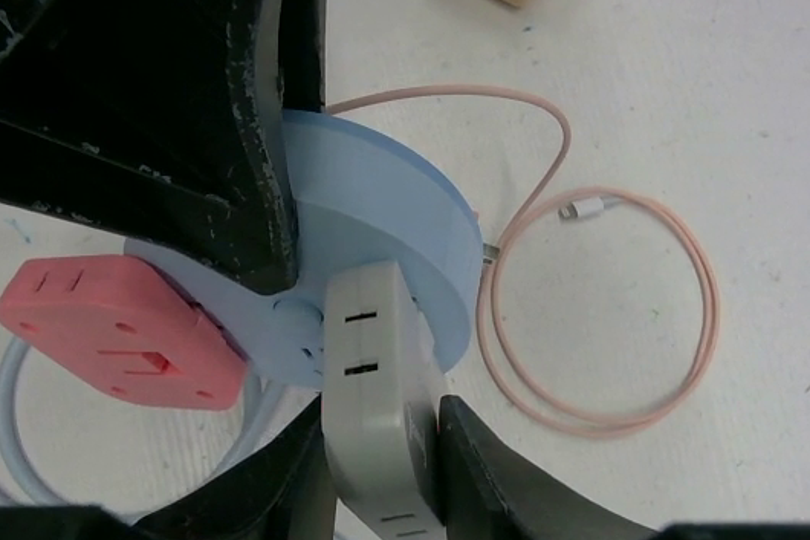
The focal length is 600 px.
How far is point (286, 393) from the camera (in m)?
0.28
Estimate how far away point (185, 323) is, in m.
0.16
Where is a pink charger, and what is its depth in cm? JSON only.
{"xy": [104, 315], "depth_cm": 15.4}
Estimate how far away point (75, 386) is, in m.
0.28
